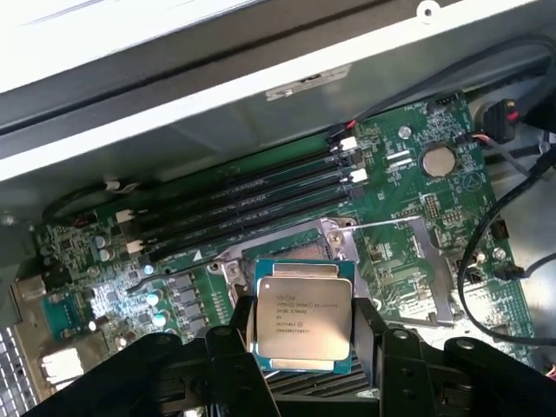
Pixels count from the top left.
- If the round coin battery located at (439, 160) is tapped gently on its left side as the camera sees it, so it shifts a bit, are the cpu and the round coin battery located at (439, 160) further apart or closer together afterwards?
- Further apart
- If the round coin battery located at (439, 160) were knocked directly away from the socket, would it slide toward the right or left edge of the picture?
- Right
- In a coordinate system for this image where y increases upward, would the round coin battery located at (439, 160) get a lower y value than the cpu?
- No
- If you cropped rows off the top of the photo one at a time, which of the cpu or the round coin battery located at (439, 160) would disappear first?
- The round coin battery
